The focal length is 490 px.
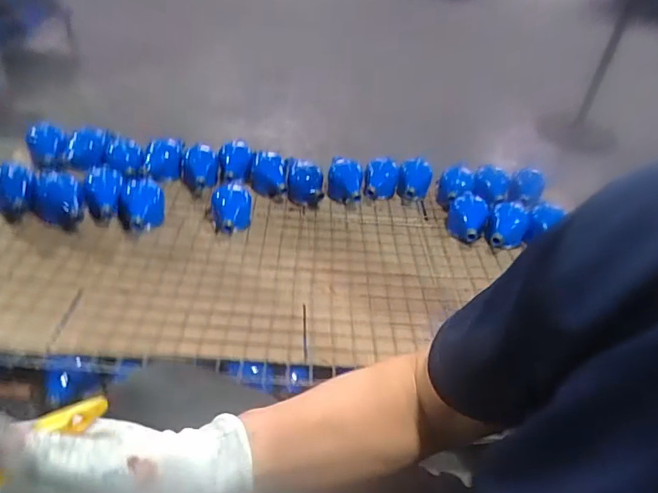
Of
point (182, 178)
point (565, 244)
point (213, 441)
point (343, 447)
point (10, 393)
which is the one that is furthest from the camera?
point (182, 178)

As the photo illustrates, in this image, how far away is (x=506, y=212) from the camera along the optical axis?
101.1cm

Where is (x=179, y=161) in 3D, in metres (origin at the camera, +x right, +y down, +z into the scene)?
(-0.336, -0.192, 1.106)

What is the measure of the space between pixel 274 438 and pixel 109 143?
93.2 centimetres

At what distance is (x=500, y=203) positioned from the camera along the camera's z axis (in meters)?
1.051

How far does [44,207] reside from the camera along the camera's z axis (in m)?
0.921

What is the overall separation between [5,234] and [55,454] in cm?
82.6

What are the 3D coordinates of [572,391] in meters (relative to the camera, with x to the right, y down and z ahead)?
(0.122, 0.073, 0.247)

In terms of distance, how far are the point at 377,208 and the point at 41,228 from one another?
67.3cm

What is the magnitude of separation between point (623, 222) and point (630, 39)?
6.377 feet

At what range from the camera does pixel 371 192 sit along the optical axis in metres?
1.093

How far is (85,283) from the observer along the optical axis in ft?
2.773

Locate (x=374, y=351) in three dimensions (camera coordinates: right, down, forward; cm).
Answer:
(7.2, 16.9, 78.7)

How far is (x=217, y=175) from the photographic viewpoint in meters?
1.116

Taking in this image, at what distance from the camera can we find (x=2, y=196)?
36.02 inches

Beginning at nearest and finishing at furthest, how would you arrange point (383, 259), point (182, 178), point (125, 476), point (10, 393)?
1. point (125, 476)
2. point (10, 393)
3. point (383, 259)
4. point (182, 178)

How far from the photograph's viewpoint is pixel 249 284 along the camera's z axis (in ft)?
2.977

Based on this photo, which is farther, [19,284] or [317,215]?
[317,215]

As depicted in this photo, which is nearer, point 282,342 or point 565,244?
point 565,244

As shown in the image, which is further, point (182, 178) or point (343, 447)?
point (182, 178)

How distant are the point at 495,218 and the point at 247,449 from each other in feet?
2.690

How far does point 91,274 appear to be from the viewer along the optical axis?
858mm

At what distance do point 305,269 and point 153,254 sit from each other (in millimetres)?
291
